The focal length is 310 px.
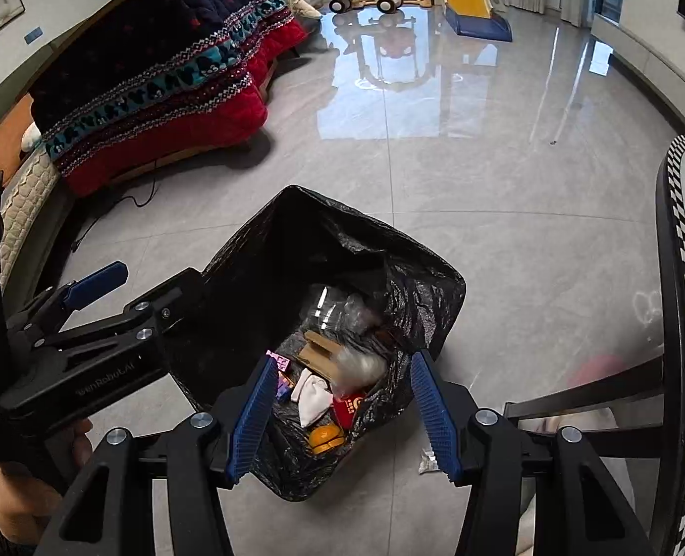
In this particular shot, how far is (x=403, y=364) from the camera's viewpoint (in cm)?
30.6

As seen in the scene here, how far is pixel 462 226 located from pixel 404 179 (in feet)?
0.624

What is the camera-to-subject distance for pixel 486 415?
0.073m

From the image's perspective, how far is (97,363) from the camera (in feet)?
0.267

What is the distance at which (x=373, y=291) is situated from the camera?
401 millimetres

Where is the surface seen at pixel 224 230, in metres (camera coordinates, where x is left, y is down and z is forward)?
(0.302, -0.121, 0.733)

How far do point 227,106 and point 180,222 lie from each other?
353 millimetres

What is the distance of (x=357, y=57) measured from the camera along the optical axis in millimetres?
1147

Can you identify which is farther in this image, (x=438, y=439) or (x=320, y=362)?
(x=320, y=362)

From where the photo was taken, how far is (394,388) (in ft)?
0.981

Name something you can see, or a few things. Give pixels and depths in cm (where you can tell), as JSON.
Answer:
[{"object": "crumpled clear plastic bag", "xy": [359, 369]}, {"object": "white snack wrapper", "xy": [426, 463], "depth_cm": 42.7}, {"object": "red patterned blanket", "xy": [162, 74], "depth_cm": 56.4}, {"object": "black trash bag", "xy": [324, 247], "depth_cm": 49.9}]

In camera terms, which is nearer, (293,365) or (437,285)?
(437,285)

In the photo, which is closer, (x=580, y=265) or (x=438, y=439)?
(x=438, y=439)

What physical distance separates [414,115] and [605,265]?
0.701 meters

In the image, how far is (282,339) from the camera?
1.812 ft

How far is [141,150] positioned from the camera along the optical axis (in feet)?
2.565

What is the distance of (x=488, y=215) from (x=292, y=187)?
17.50 inches

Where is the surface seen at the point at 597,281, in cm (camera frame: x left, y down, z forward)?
(-57.4, 0.4, 50.8)
